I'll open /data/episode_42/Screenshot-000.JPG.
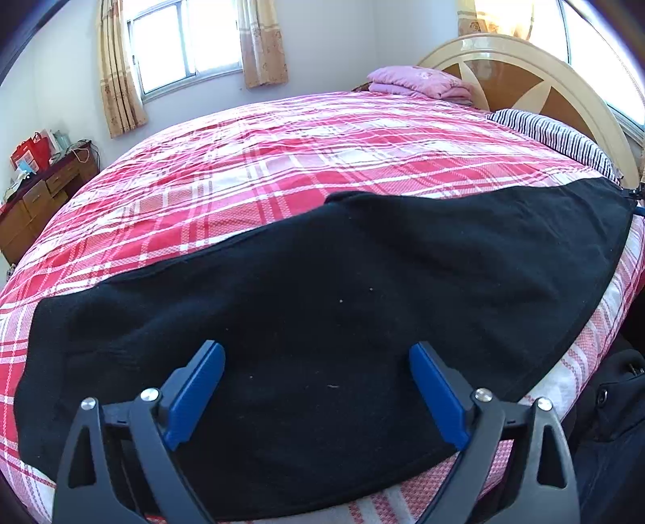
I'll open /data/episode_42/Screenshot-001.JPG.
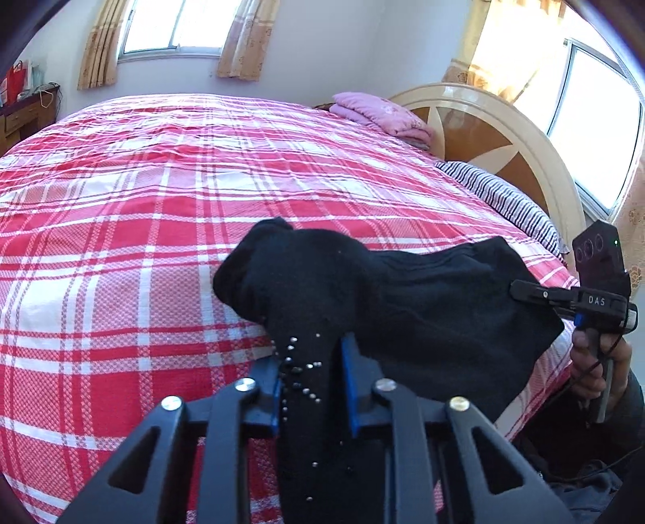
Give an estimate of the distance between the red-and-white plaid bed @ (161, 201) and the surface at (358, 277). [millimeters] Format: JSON {"value_mm": 190}
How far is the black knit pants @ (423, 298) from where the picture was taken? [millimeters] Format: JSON {"value_mm": 154}
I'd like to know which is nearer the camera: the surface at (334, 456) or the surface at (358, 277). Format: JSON {"value": "surface at (334, 456)"}
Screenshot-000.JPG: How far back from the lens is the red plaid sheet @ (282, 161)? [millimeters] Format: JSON {"value_mm": 288}
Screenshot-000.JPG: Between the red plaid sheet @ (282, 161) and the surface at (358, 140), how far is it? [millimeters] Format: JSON {"value_mm": 143}
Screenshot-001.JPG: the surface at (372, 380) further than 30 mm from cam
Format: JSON {"value": true}
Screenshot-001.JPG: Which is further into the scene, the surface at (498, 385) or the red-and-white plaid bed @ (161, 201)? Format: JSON {"value": "red-and-white plaid bed @ (161, 201)"}
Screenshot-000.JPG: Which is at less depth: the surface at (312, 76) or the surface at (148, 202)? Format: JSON {"value": "surface at (148, 202)"}
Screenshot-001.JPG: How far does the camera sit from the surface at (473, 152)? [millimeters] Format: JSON {"value_mm": 1006}
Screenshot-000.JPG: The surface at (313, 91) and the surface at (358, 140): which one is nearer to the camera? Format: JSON {"value": "surface at (358, 140)"}
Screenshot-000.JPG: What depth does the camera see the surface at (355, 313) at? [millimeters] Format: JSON {"value_mm": 124}
